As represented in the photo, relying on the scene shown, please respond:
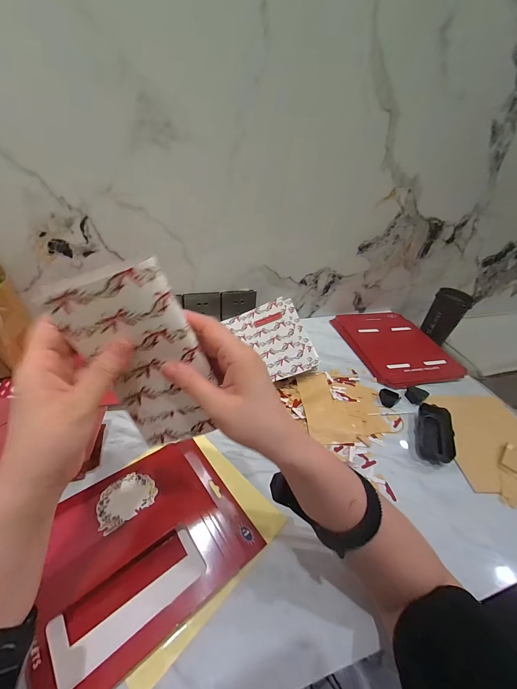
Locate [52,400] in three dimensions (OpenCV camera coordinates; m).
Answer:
(-0.148, 0.040, 0.208)

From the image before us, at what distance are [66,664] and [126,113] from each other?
2.219 feet

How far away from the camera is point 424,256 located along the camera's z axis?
0.779 metres

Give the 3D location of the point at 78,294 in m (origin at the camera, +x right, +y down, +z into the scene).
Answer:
(-0.126, -0.035, 0.202)

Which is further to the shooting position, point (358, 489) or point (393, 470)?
point (393, 470)

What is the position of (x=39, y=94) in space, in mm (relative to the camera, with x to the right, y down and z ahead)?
(-315, -359, 416)

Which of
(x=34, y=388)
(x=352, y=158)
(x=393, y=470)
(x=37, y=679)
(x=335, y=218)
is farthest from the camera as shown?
(x=335, y=218)

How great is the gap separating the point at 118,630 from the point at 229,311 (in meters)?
0.547

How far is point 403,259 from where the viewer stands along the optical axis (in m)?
0.754

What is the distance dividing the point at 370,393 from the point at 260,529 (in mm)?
337

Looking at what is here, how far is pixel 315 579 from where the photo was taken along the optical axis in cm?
34.0

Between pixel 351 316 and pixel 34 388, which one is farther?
pixel 351 316

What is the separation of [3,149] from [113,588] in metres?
0.601

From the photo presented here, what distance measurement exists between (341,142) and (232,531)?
685mm

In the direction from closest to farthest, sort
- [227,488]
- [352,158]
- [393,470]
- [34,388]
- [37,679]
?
[34,388]
[37,679]
[227,488]
[393,470]
[352,158]

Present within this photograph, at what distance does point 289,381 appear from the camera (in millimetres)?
577

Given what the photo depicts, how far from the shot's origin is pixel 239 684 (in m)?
0.272

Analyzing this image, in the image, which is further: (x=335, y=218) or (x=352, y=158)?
(x=335, y=218)

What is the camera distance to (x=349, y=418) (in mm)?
519

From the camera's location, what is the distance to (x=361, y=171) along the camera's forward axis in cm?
58.6

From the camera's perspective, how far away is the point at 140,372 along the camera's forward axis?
0.254 metres

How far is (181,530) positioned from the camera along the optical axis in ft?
1.171

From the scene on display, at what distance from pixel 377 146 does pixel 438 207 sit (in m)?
0.252
